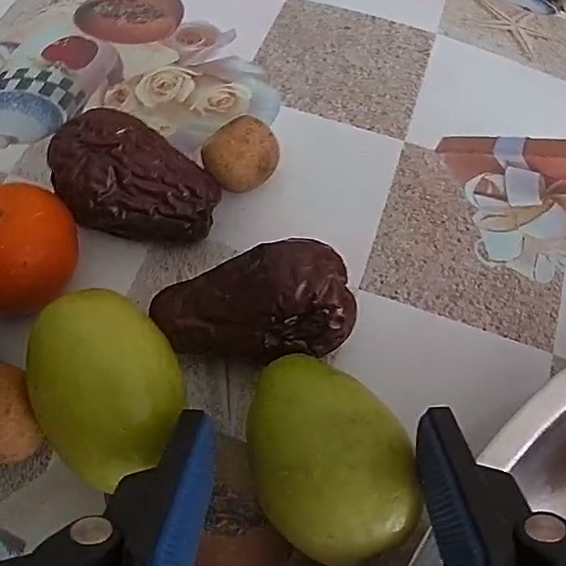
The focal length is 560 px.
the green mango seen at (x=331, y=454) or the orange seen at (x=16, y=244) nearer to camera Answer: green mango
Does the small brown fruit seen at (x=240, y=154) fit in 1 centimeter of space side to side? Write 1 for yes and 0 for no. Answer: 0
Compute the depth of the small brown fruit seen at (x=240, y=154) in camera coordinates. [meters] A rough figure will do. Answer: 0.17
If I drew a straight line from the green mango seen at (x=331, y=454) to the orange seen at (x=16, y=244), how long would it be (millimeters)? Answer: 97
